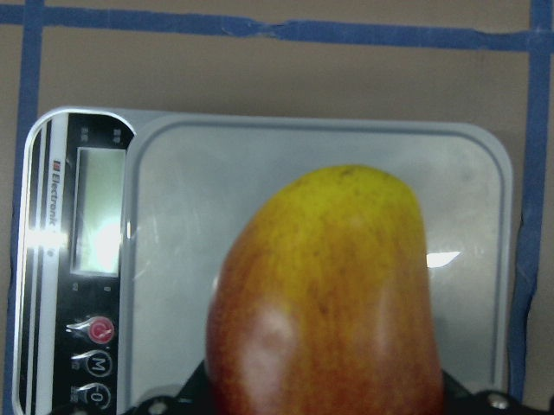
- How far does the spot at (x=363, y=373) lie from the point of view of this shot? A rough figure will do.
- About 10 centimetres.
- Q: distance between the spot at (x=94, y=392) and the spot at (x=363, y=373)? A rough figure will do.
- About 13 centimetres.
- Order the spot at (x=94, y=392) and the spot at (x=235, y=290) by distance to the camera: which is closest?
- The spot at (x=235, y=290).
